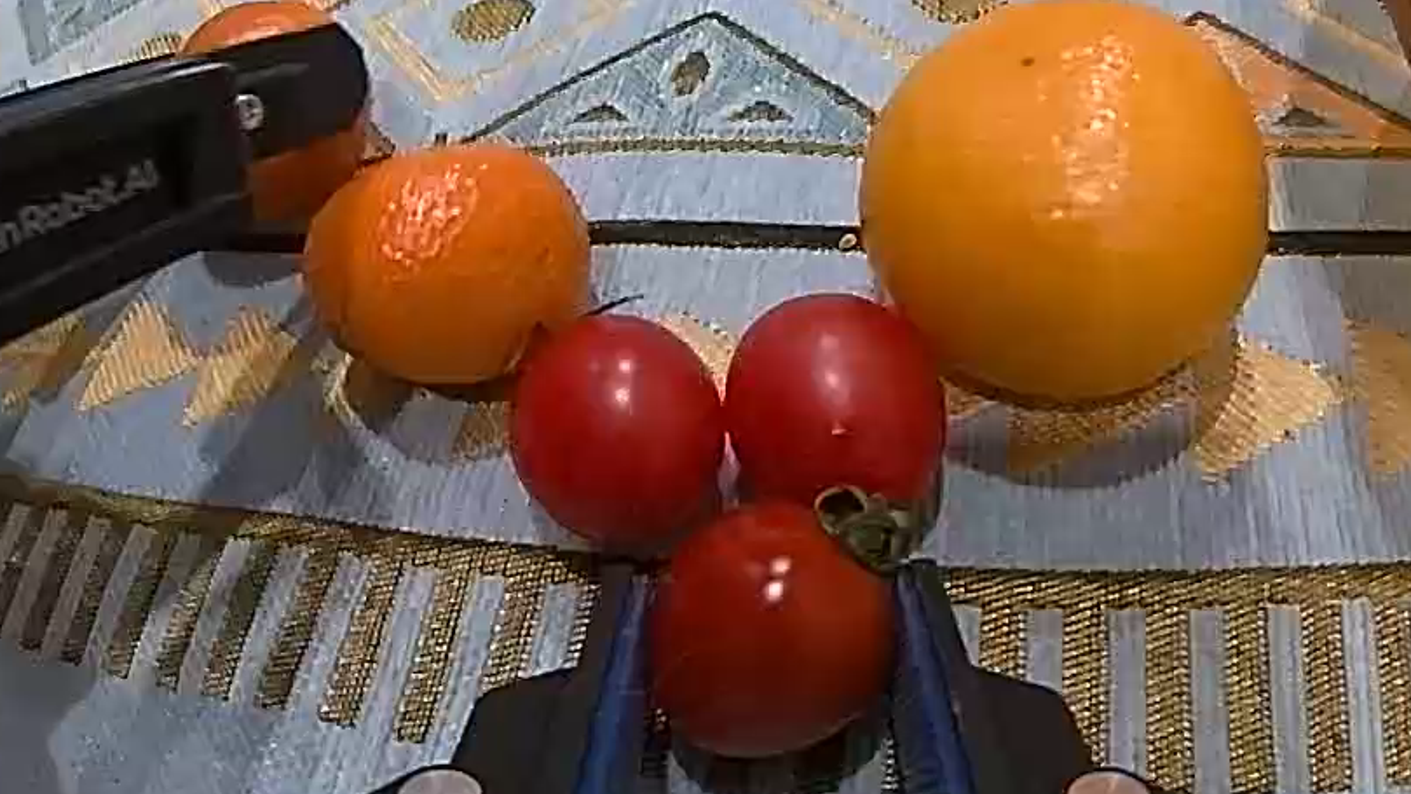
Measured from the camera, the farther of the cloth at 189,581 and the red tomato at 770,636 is the cloth.
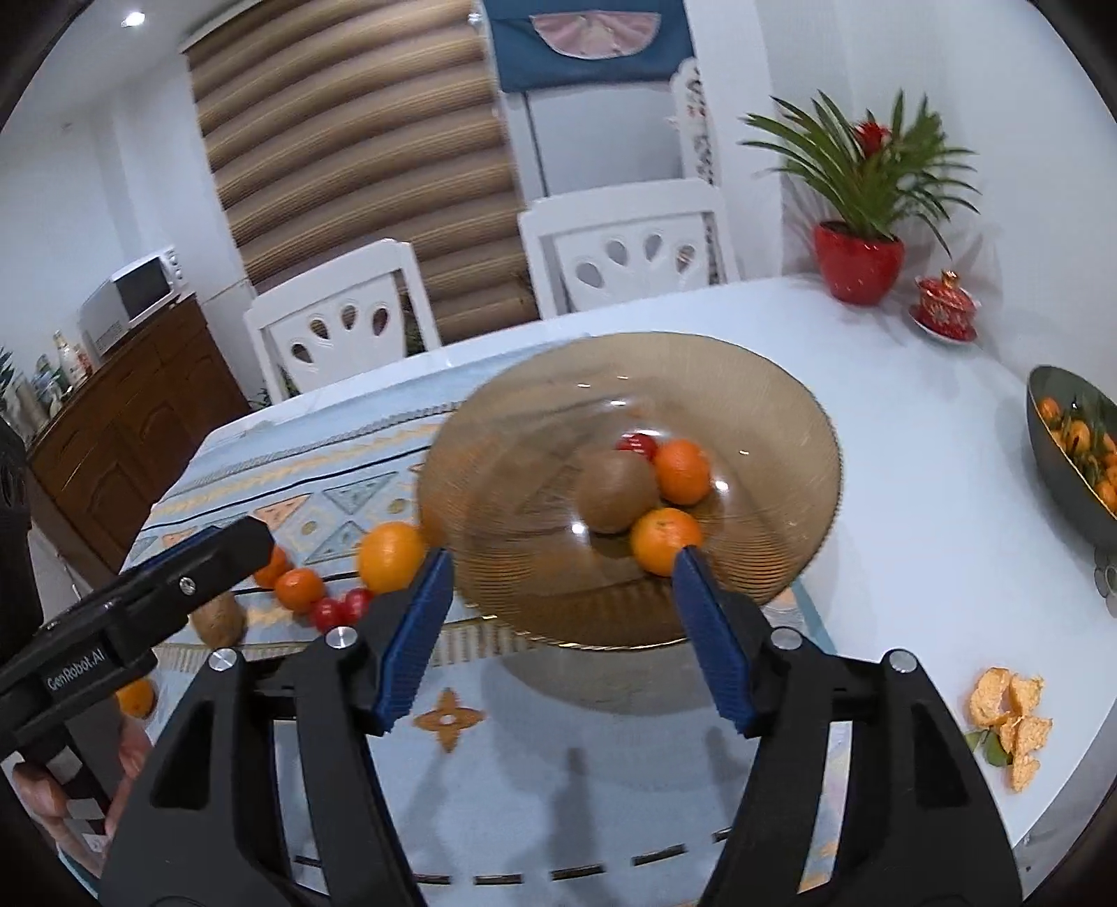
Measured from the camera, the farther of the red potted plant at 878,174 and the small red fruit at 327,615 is the red potted plant.
